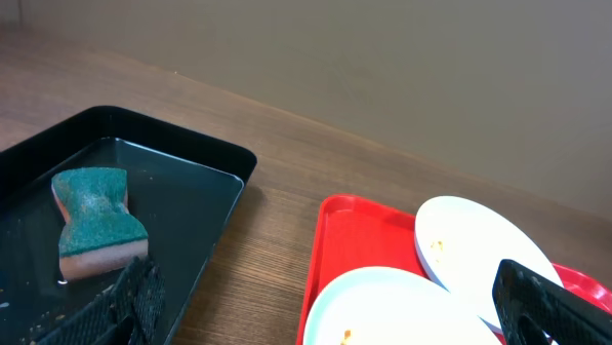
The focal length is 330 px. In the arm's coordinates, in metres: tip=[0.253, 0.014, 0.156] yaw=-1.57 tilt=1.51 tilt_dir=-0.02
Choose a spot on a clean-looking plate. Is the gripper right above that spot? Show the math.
Clean-looking plate: pixel (381, 303)
Spot straight below the gripper: below the image
Offset right in the image ≈ 0.109 m
Offset up in the image ≈ 0.134 m
Image right, in the arm's axes = (cos(yaw), sin(yaw)) = (cos(-1.57), sin(-1.57)) = (0.001, -1.000)
Image up, in the arm's axes = (-sin(yaw), cos(yaw)) = (1.000, 0.001)
Move = offset right × image right + offset up × image up = 0.109 × (0.001, -1.000) + 0.134 × (1.000, 0.001) = (0.134, -0.109) m
Target = tip + move = (0.253, 0.014) + (0.134, -0.109) = (0.387, -0.095) m
Length of the move = √(0.134² + (-0.109)²) = 0.173 m
Lined up (within 0.02 m)? 0.173 ≥ 0.02, so no
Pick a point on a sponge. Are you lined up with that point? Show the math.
Sponge: pixel (104, 238)
Spot straight below the gripper: below the image
Offset right in the image ≈ -0.122 m
Offset up in the image ≈ 0.112 m
Image right, in the arm's axes = (cos(yaw), sin(yaw)) = (cos(-1.57), sin(-1.57)) = (0.001, -1.000)
Image up, in the arm's axes = (-sin(yaw), cos(yaw)) = (1.000, 0.001)
Move = offset right × image right + offset up × image up = -0.122 × (0.001, -1.000) + 0.112 × (1.000, 0.001) = (0.112, 0.122) m
Target = tip + move = (0.253, 0.014) + (0.112, 0.122) = (0.365, 0.136) m
Length of the move = √(0.112² + 0.122²) = 0.166 m
Lined up (within 0.02 m)? 0.166 ≥ 0.02, so no
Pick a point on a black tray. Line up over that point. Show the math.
Black tray: pixel (190, 169)
Spot straight below the gripper: below the image
Offset right in the image ≈ -0.108 m
Offset up in the image ≈ 0.254 m
Image right, in the arm's axes = (cos(yaw), sin(yaw)) = (cos(-1.57), sin(-1.57)) = (0.001, -1.000)
Image up, in the arm's axes = (-sin(yaw), cos(yaw)) = (1.000, 0.001)
Move = offset right × image right + offset up × image up = -0.108 × (0.001, -1.000) + 0.254 × (1.000, 0.001) = (0.254, 0.108) m
Target = tip + move = (0.253, 0.014) + (0.254, 0.108) = (0.507, 0.122) m
Length of the move = √(0.254² + 0.108²) = 0.276 m
Lined up before moving (within 0.02 m)? 0.276 ≥ 0.02, so no
